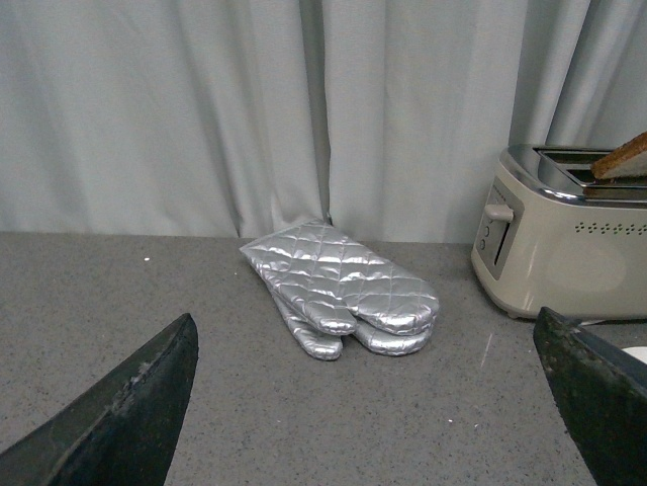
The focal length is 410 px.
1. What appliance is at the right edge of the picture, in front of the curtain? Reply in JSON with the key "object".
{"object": "toaster"}
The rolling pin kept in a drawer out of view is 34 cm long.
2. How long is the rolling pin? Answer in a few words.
34 cm
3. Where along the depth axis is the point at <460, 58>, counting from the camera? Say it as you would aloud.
fifty-two centimetres
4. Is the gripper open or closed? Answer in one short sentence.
The gripper is open.
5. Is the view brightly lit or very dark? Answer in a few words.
Brightly lit
